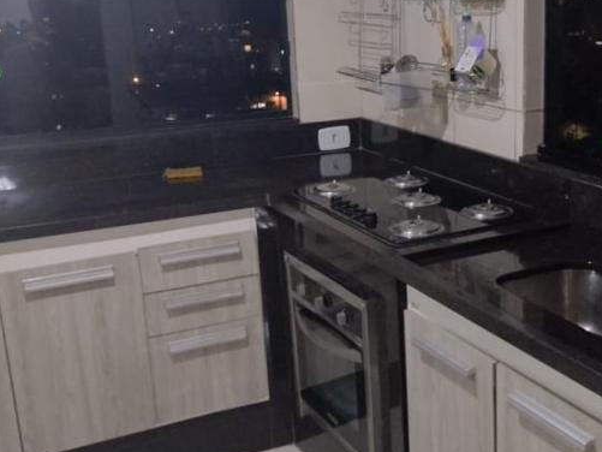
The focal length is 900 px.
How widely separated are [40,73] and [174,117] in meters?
0.48

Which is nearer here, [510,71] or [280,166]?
[510,71]

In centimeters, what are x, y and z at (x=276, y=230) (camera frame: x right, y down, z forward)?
(-7, 1, 288)

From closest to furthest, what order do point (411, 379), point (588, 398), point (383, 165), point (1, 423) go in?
point (588, 398)
point (411, 379)
point (1, 423)
point (383, 165)

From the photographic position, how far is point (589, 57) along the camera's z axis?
2398mm

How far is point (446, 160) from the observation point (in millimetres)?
2907

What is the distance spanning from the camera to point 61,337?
2.74 metres

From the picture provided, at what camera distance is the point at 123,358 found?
111 inches

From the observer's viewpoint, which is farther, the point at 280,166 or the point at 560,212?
the point at 280,166

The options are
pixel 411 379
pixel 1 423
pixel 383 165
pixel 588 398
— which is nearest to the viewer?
pixel 588 398

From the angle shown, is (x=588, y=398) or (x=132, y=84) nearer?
(x=588, y=398)

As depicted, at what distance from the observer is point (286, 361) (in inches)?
118

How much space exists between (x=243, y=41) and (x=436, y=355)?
1766 mm

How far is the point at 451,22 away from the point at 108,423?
5.35 ft

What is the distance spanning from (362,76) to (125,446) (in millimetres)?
1505

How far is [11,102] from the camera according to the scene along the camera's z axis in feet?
10.5

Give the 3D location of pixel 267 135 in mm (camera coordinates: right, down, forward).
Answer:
(-121, -340, 3392)

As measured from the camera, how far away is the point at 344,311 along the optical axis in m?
2.42

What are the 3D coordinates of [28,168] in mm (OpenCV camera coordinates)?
(-901, -192, 3142)

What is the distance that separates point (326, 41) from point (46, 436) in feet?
5.54

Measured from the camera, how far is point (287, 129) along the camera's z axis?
3413 millimetres

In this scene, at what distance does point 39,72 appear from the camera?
3.19m

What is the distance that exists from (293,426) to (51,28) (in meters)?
1.58
